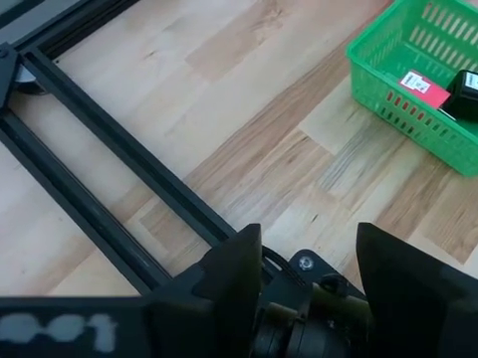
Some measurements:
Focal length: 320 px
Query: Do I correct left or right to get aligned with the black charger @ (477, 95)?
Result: right
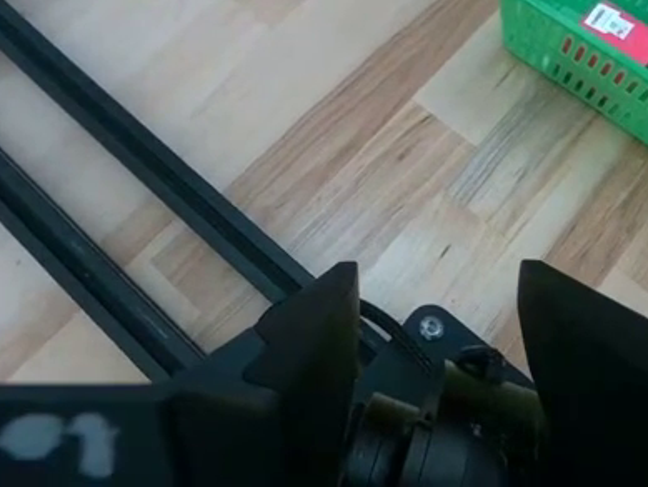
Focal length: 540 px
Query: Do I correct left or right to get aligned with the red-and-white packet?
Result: right
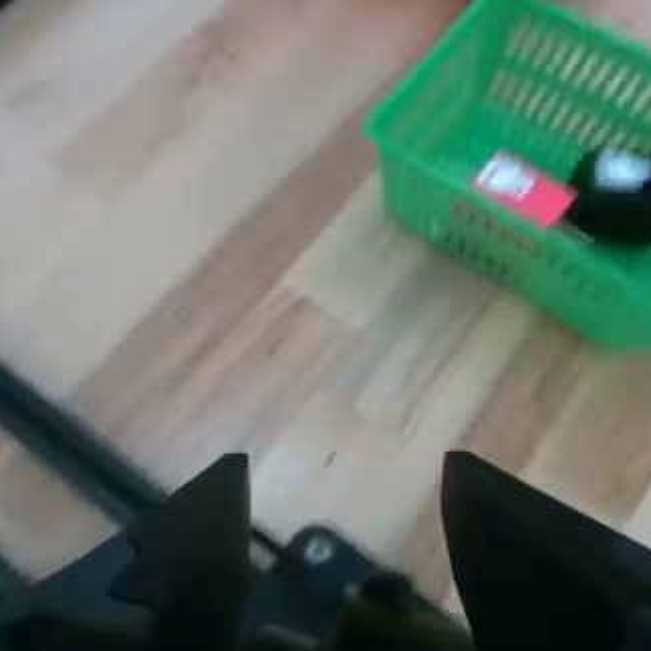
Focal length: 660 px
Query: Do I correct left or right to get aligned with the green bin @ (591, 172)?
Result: right
